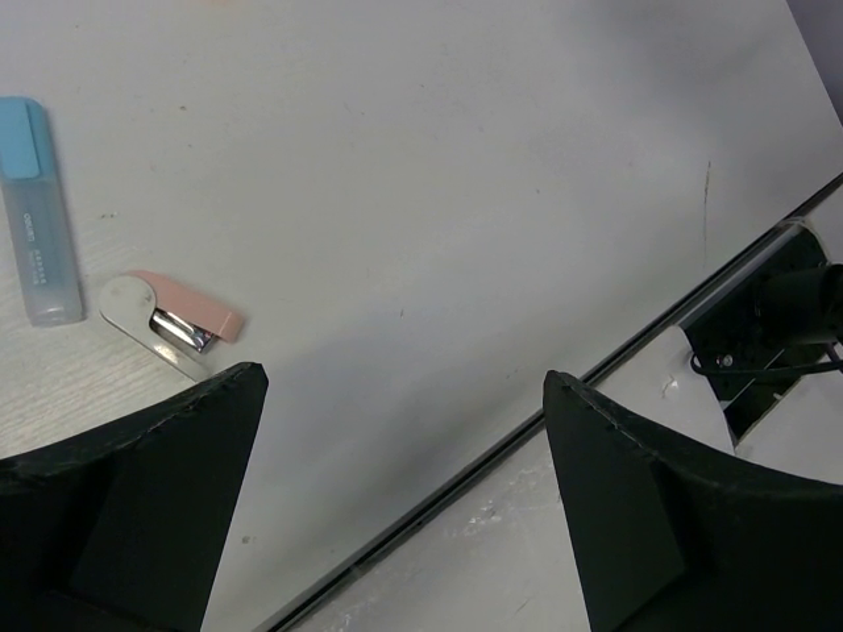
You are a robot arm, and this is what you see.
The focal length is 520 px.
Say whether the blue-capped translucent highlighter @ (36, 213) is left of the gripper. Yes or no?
yes
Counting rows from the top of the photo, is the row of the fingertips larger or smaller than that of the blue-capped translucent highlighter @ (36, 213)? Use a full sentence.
The row number is larger for the fingertips.
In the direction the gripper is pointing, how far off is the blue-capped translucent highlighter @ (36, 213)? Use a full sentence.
Along the gripper's pointing direction, the blue-capped translucent highlighter @ (36, 213) lies ahead of the fingertips by 0.121 m.
